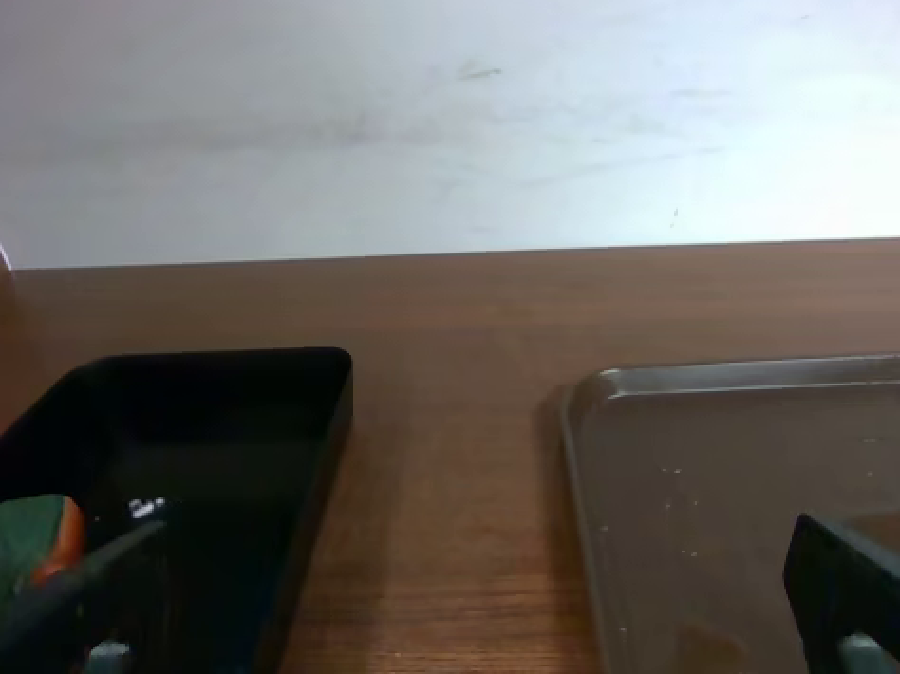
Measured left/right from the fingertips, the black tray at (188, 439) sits 191 mm left.
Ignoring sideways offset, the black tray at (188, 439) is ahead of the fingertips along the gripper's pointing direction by 251 mm.
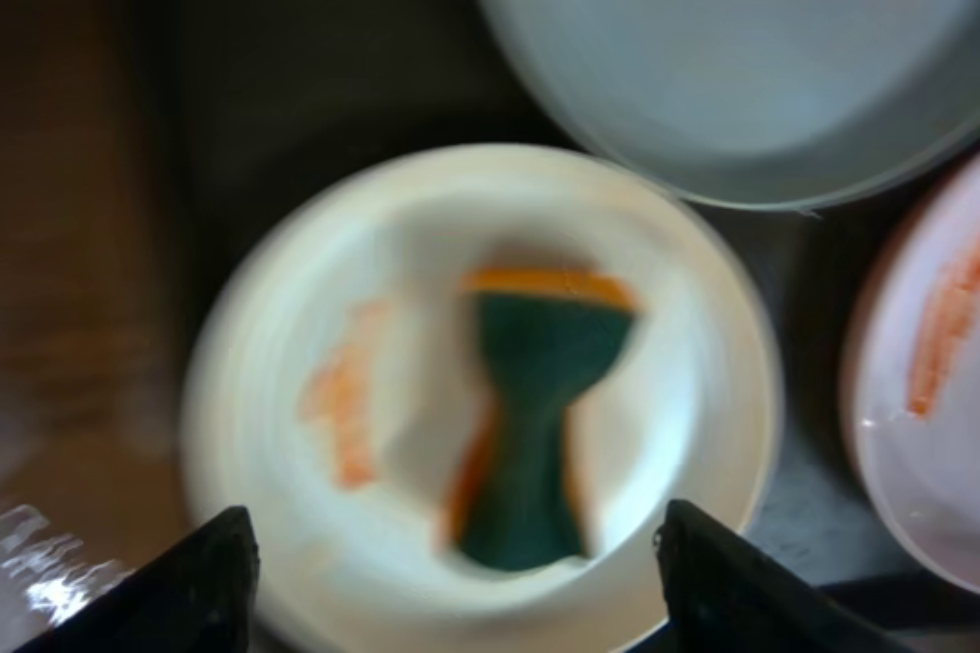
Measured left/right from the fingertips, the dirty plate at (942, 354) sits 181 mm right.
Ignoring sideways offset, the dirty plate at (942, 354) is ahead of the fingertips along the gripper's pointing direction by 122 mm.
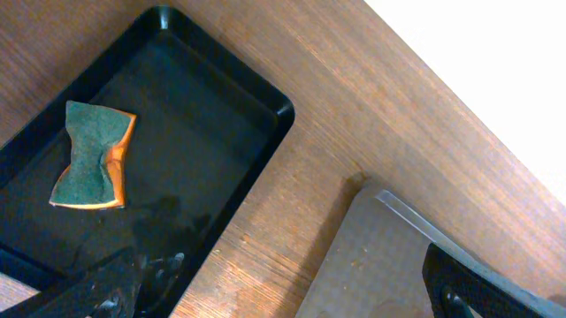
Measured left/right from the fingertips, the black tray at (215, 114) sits 79 mm left.
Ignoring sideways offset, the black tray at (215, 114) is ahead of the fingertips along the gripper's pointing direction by 250 mm.
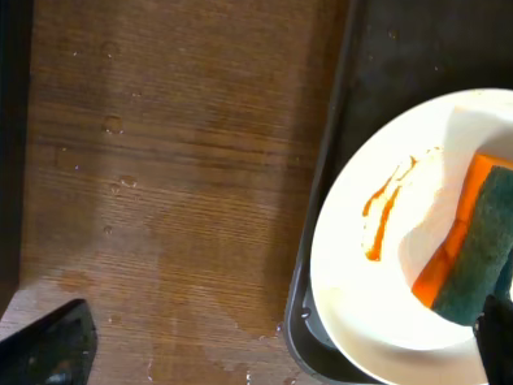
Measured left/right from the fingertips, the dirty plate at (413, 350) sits 82 mm right.
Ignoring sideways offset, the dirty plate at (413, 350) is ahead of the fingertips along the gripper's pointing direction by 126 mm.
